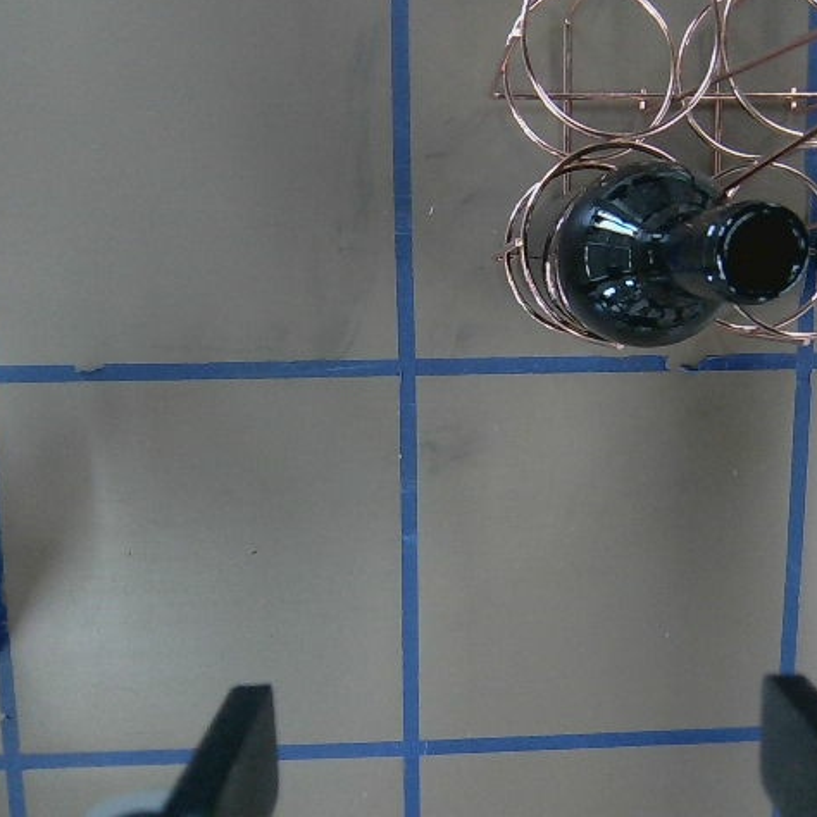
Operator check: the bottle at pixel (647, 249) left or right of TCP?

right

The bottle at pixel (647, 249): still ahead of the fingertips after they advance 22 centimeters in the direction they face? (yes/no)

No.

